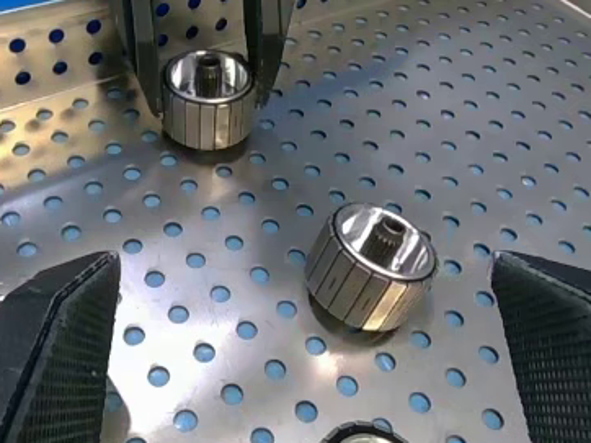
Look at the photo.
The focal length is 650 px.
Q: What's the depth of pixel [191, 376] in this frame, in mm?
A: 183 mm, roughly.
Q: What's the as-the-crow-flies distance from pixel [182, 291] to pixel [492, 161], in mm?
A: About 144 mm apart.
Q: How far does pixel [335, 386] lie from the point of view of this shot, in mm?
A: I'd say 190 mm.
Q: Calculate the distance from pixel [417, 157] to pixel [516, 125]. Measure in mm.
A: It comes to 56 mm.
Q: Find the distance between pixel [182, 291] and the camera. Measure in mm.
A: Approximately 201 mm.
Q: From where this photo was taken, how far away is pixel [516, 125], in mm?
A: I'd estimate 290 mm.
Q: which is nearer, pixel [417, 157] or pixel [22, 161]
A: That's pixel [22, 161].
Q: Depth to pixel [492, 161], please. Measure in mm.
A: Approximately 271 mm.
